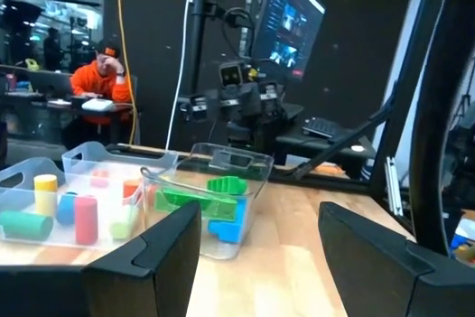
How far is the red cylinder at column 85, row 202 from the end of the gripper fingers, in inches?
13.6 in
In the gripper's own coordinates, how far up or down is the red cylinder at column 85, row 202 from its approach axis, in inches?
Down by 4.9 in
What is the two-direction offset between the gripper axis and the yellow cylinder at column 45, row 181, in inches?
Left by 11.4 in; down by 4.6 in
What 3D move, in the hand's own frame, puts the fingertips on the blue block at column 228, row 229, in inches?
Left by 0.4 in; down by 7.5 in; forward by 11.5 in
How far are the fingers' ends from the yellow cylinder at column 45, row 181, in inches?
17.3 in
